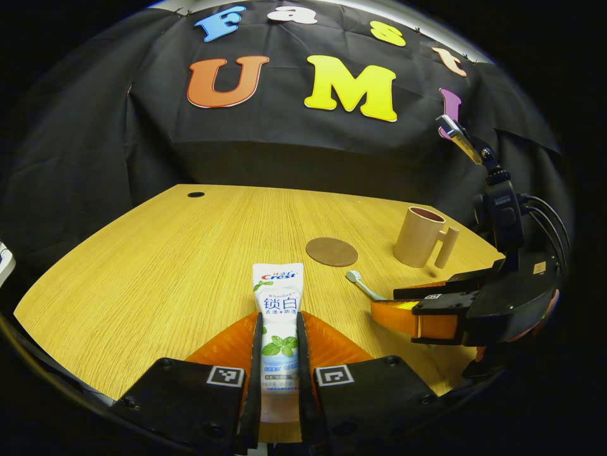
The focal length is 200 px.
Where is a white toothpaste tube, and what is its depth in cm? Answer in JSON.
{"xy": [277, 316], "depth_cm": 13.6}
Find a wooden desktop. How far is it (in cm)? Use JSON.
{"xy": [163, 265], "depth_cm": 27.0}
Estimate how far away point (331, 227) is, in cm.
44.1
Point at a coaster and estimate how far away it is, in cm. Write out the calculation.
Position in the image: (331, 251)
Edge pixels: (306, 245), (357, 258)
Size in the image = √((357 − 306)² + (258 − 245)²) = 53 px
Actual size ≈ 9.4 cm
Distance = focal length × actual size / size in the image = 200 × 9.4 / 53 = 35.5 cm
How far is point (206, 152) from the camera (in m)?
0.614
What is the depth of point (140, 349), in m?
0.136
